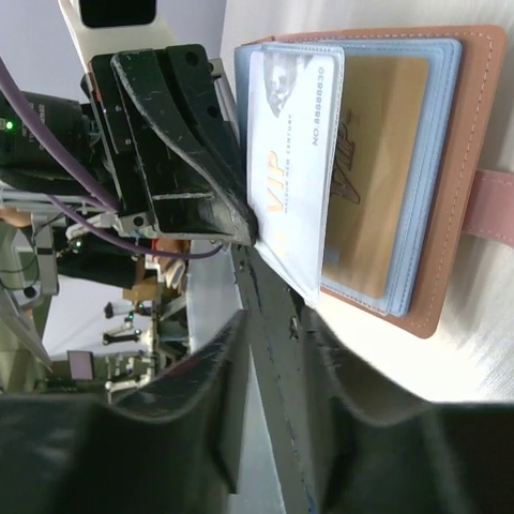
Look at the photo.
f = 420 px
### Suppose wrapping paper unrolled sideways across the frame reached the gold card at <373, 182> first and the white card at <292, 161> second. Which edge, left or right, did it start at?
right

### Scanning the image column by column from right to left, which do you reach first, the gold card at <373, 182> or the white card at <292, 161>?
the gold card

